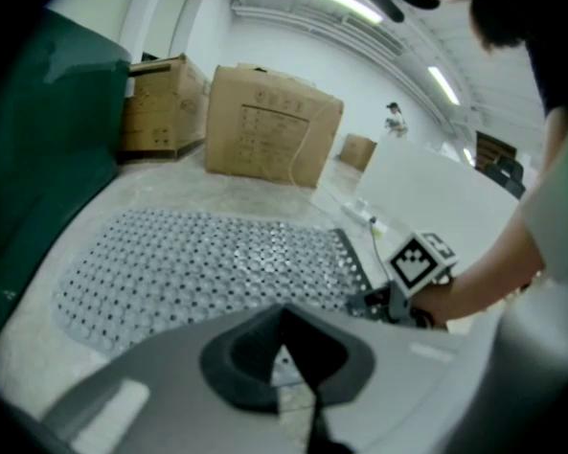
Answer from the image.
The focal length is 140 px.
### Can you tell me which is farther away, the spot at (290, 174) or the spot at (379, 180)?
spot at (379, 180)

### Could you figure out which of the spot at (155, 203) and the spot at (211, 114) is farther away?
spot at (211, 114)

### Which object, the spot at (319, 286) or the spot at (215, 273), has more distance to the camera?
spot at (319, 286)

